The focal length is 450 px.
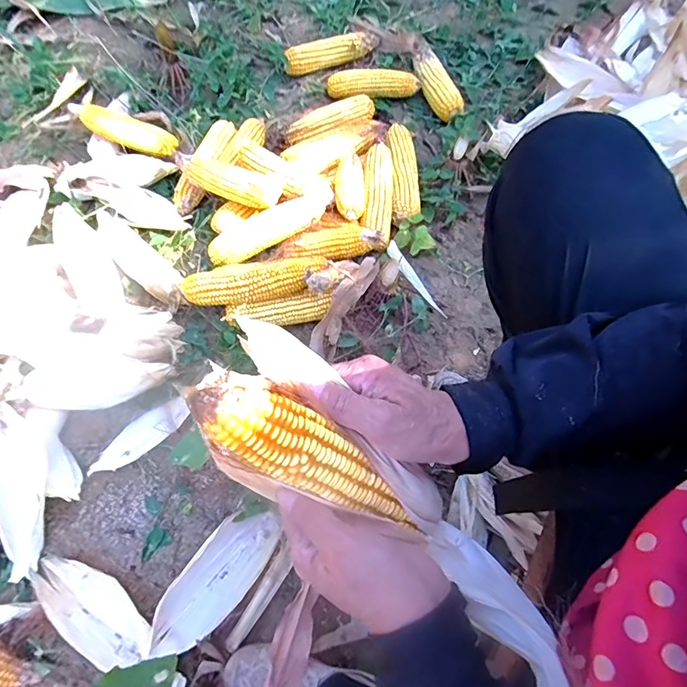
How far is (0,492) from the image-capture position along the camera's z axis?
0.57 metres

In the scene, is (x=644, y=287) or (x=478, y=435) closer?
(x=478, y=435)

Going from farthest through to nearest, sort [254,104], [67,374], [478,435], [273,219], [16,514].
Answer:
1. [254,104]
2. [273,219]
3. [67,374]
4. [16,514]
5. [478,435]

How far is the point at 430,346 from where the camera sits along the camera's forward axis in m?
0.71

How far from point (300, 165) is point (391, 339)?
33.1 centimetres

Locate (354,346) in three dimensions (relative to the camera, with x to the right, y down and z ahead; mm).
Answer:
(17, 5, 687)

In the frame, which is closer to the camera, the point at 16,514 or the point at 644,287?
the point at 644,287

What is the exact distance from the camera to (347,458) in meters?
0.28

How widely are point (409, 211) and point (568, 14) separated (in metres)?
0.68

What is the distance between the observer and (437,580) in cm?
27.8

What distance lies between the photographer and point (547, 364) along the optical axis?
31.2 centimetres

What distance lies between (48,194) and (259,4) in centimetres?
66.0

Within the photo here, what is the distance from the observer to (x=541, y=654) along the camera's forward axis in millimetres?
279

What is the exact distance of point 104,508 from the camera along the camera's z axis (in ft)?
2.06

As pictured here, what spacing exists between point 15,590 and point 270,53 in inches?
40.98

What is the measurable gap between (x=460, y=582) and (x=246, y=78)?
38.39 inches

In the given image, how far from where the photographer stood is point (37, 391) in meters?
0.62

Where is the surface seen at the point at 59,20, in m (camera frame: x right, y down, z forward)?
(-0.650, -0.740, 1.026)

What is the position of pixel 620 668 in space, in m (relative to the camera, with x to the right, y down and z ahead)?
(0.117, 0.138, 0.189)

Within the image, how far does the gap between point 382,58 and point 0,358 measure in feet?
3.00

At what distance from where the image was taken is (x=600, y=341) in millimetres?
307

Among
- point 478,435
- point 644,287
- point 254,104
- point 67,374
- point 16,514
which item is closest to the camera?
point 478,435

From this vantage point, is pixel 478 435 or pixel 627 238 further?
pixel 627 238
